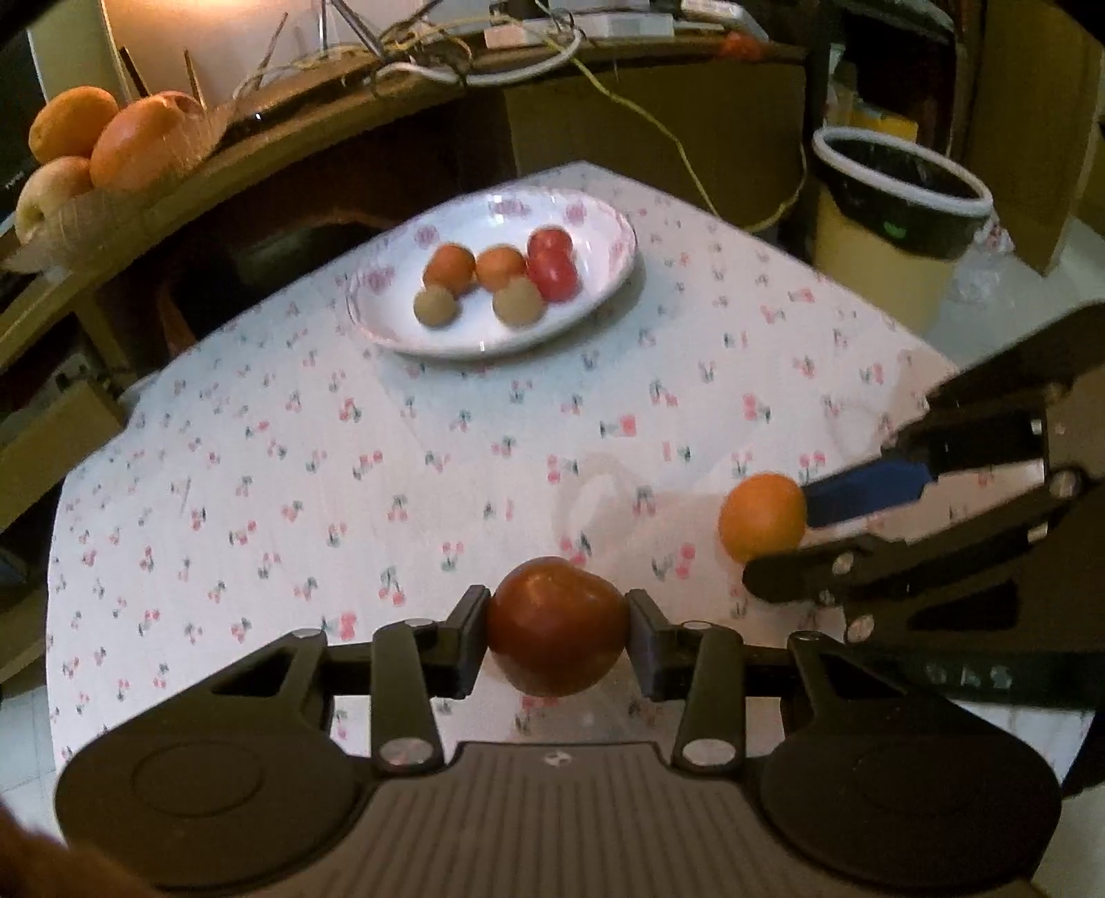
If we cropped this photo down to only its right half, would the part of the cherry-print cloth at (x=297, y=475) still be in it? no
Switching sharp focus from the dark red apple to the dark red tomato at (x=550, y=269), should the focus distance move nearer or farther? farther
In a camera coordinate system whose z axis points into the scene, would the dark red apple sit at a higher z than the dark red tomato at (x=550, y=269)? no
